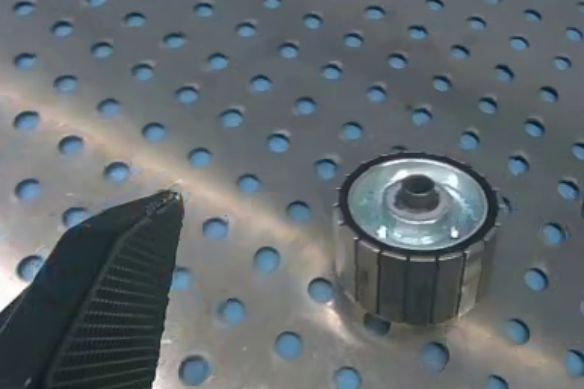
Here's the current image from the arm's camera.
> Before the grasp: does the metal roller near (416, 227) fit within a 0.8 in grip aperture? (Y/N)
N.
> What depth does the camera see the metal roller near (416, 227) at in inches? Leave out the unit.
6.2
